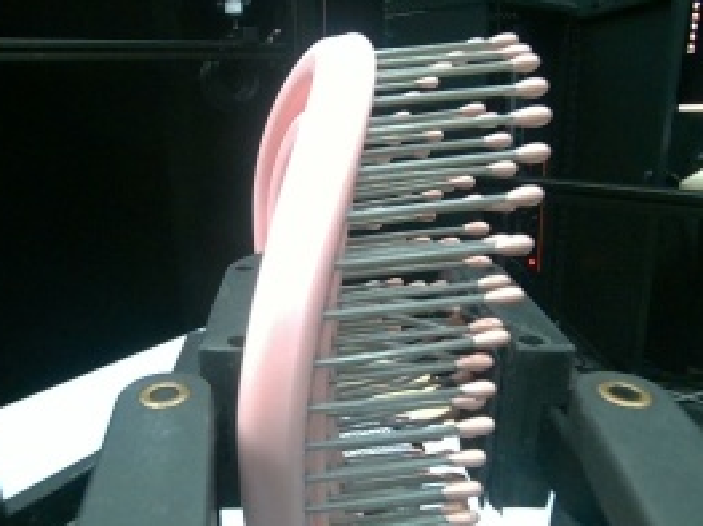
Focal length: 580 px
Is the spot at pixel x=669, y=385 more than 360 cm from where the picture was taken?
Nope
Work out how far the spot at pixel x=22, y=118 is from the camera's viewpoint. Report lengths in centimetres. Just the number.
105.9
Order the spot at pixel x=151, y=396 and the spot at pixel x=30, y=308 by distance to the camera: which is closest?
spot at pixel x=151, y=396
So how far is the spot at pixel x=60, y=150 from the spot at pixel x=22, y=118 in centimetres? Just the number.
9.2
